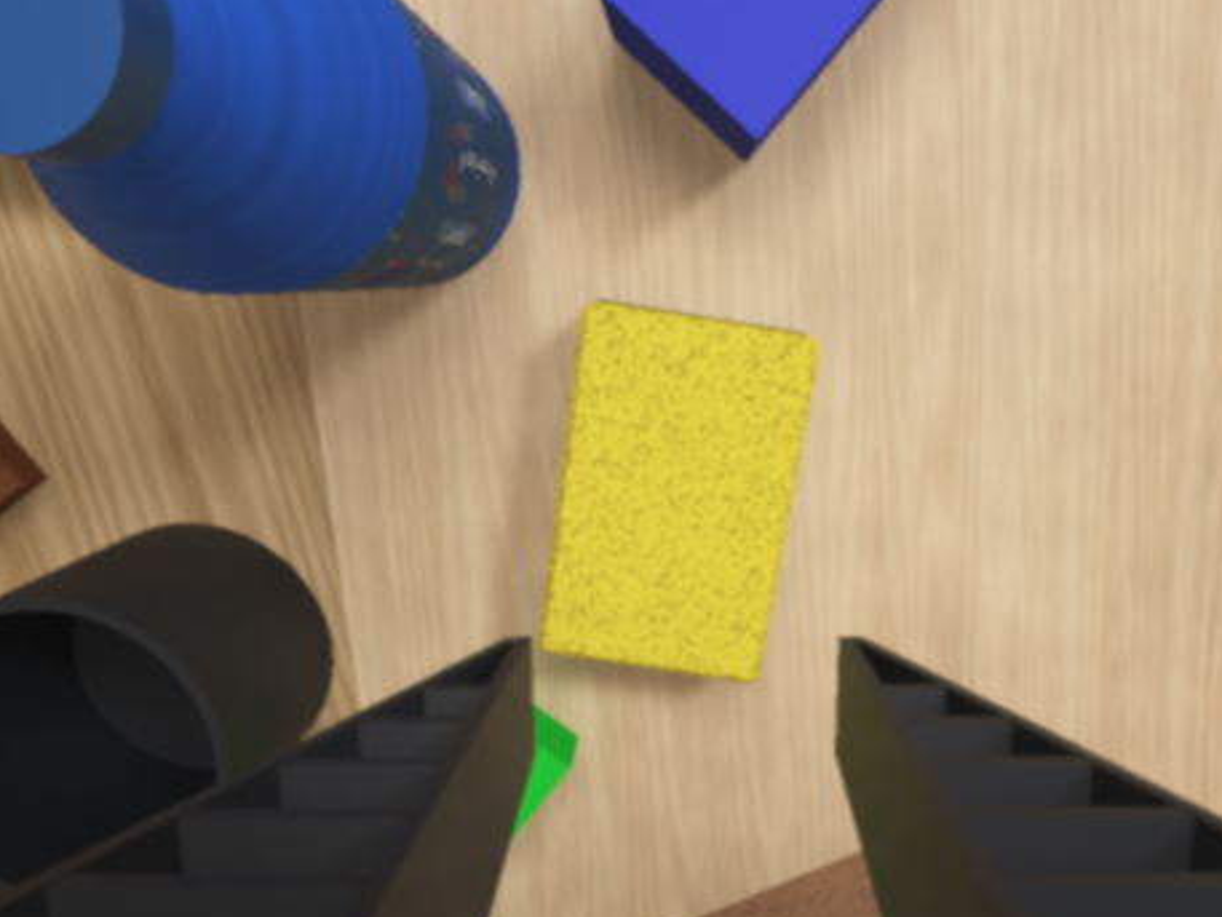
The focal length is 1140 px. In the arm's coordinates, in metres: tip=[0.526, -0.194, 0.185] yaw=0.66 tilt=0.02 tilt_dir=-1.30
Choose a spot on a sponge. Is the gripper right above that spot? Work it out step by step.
Sponge: pixel (675, 490)
Spot straight below the gripper: (689, 492)
Offset right in the picture ≈ -0.004 m
Offset up in the picture ≈ 0.001 m
Picture right, in the arm's axes = (cos(yaw), sin(yaw)) = (cos(0.66), sin(0.66)) = (0.790, 0.613)
Picture up, in the arm's axes = (-sin(yaw), cos(yaw)) = (-0.613, 0.790)
Move = offset right × picture right + offset up × picture up = -0.004 × (0.790, 0.613) + 0.001 × (-0.613, 0.790) = (-0.004, -0.002) m
New position = tip + move = (0.526, -0.194) + (-0.004, -0.002) = (0.522, -0.196) m
Length of the move = √((-0.004)² + (-0.002)²) = 0.004 m
Lined up (within 0.02 m)? 0.004 < 0.02, so yes
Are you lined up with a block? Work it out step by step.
Block: pixel (744, 25)
Spot straight below the gripper: (689, 492)
Offset right in the picture ≈ 0.011 m
Offset up in the picture ≈ 0.105 m
Picture right, in the arm's axes = (cos(yaw), sin(yaw)) = (cos(0.66), sin(0.66)) = (0.790, 0.613)
Picture up, in the arm's axes = (-sin(yaw), cos(yaw)) = (-0.613, 0.790)
Move = offset right × picture right + offset up × picture up = 0.011 × (0.790, 0.613) + 0.105 × (-0.613, 0.790) = (-0.056, 0.090) m
New position = tip + move = (0.526, -0.194) + (-0.056, 0.090) = (0.470, -0.104) m
Length of the move = √((-0.056)² + 0.090²) = 0.106 m
Lined up (within 0.02 m)? 0.106 ≥ 0.02, so no
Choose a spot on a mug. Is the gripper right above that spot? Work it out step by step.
Mug: pixel (100, 712)
Spot straight below the gripper: (689, 492)
Offset right in the picture ≈ -0.178 m
Offset up in the picture ≈ -0.072 m
Picture right, in the arm's axes = (cos(yaw), sin(yaw)) = (cos(0.66), sin(0.66)) = (0.790, 0.613)
Picture up, in the arm's axes = (-sin(yaw), cos(yaw)) = (-0.613, 0.790)
Move = offset right × picture right + offset up × picture up = -0.178 × (0.790, 0.613) + (-0.072) × (-0.613, 0.790) = (-0.096, -0.166) m
New position = tip + move = (0.526, -0.194) + (-0.096, -0.166) = (0.430, -0.360) m
Length of the move = √((-0.096)² + (-0.166)²) = 0.192 m
Lined up (within 0.02 m)? 0.192 ≥ 0.02, so no
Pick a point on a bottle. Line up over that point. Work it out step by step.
Bottle: pixel (220, 100)
Spot straight below the gripper: (689, 492)
Offset right in the picture ≈ -0.062 m
Offset up in the picture ≈ 0.076 m
Picture right, in the arm's axes = (cos(yaw), sin(yaw)) = (cos(0.66), sin(0.66)) = (0.790, 0.613)
Picture up, in the arm's axes = (-sin(yaw), cos(yaw)) = (-0.613, 0.790)
Move = offset right × picture right + offset up × picture up = -0.062 × (0.790, 0.613) + 0.076 × (-0.613, 0.790) = (-0.096, 0.022) m
New position = tip + move = (0.526, -0.194) + (-0.096, 0.022) = (0.430, -0.172) m
Length of the move = √((-0.096)² + 0.022²) = 0.098 m
Already lined up (within 0.02 m)? 0.098 ≥ 0.02, so no
